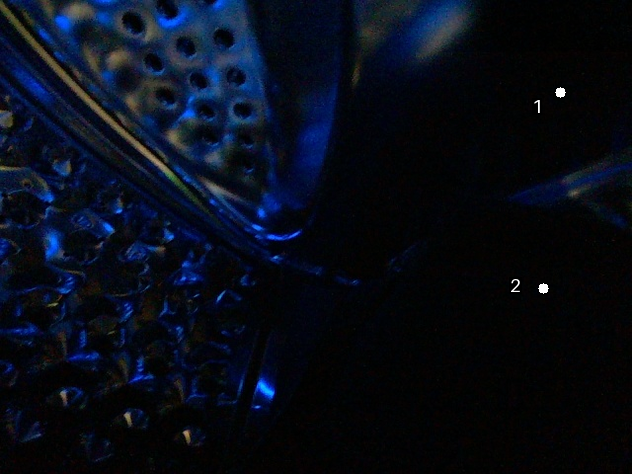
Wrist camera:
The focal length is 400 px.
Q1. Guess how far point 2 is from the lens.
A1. Depth: 6.6 cm.

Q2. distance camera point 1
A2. About 13.5 cm.

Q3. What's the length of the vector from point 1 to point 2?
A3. Somewhere around 10.2 cm.

